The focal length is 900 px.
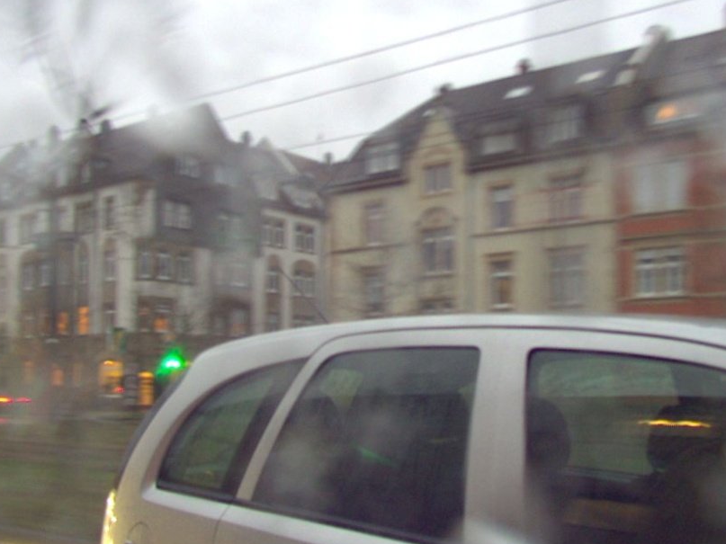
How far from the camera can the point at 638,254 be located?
126ft

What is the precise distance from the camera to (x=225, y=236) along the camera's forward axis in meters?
63.5

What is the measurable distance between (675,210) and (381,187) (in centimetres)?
1503

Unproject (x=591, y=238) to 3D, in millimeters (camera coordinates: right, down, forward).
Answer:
(10035, -1366, 39805)

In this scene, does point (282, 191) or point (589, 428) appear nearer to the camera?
point (589, 428)

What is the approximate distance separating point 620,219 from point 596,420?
3863cm

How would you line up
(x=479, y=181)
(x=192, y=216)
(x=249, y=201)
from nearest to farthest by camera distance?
(x=479, y=181)
(x=192, y=216)
(x=249, y=201)

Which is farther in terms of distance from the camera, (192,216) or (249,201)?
(249,201)

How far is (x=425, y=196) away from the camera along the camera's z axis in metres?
45.4

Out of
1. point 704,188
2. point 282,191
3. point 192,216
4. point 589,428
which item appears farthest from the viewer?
point 282,191

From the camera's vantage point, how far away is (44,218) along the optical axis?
2612 inches

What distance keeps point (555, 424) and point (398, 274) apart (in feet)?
145

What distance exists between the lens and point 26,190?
68.8 meters

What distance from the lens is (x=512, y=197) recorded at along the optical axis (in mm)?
42429

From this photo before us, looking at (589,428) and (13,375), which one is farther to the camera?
(13,375)

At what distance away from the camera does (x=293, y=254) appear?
70.6m

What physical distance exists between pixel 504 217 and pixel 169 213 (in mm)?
24783

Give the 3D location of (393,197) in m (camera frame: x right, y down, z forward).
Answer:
(1.56, -3.66, 46.65)

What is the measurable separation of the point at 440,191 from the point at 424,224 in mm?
1786

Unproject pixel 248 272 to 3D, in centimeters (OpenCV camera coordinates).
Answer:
(-828, 14, 6506)

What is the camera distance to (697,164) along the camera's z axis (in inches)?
1465

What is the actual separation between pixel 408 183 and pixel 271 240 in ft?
81.4

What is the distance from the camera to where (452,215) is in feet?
145
